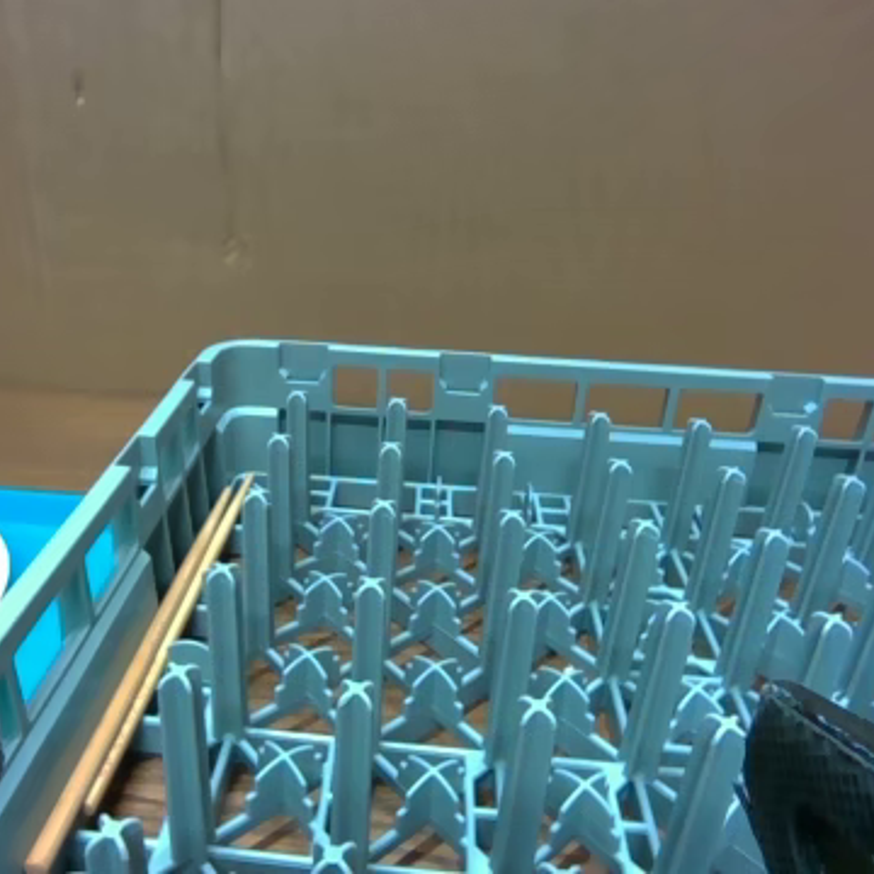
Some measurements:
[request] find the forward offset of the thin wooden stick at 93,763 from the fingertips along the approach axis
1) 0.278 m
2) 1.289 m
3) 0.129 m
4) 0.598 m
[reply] 3)
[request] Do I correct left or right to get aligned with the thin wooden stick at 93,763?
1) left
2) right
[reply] 1)
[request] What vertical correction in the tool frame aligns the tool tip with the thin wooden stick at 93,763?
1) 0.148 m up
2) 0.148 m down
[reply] 2)
